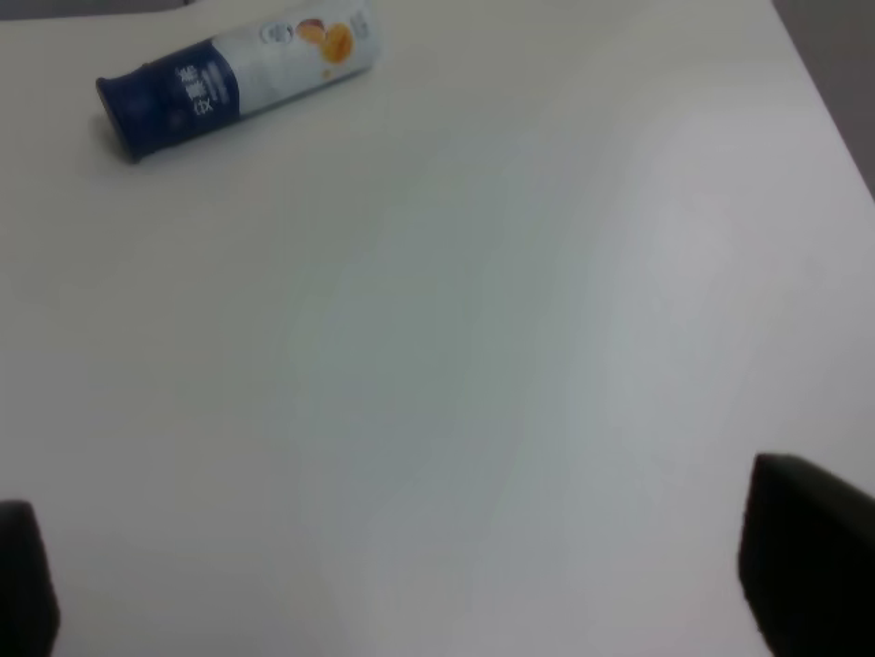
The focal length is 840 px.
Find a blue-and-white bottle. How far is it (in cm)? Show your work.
Location: (233, 74)
Edge pixels: (111, 122), (376, 25)
Span in the image = √((376 − 111)² + (122 − 25)²) = 282 px
True span ≈ 17.2 cm
Distance = focal length × true span / span in the image = 840 × 17.2 / 282 = 51.2 cm
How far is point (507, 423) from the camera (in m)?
0.419
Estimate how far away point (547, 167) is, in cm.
51.8
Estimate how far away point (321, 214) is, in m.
0.495
